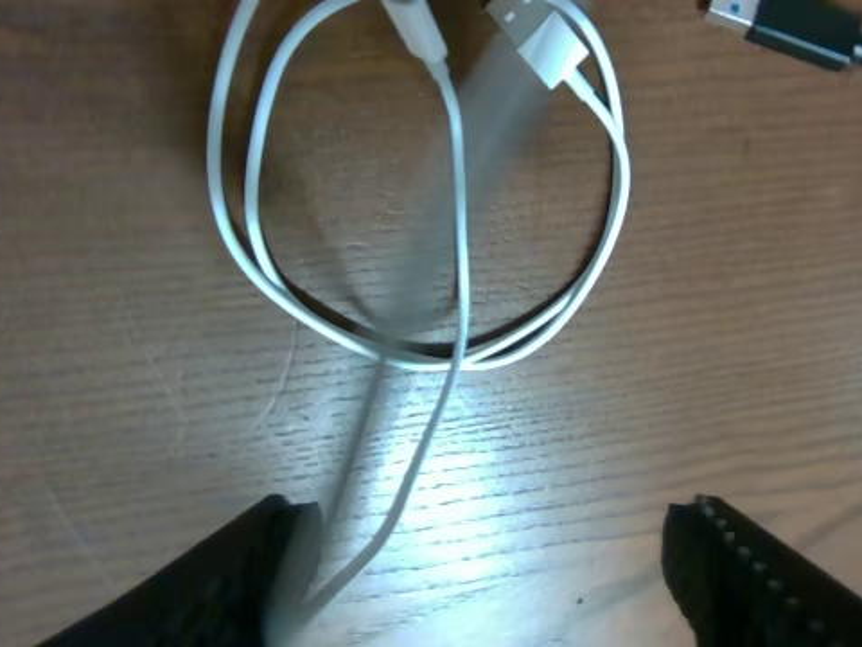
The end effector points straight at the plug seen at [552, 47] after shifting 0.015 m to the right and 0.070 m up.
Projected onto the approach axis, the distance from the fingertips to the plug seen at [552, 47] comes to 0.093 m.
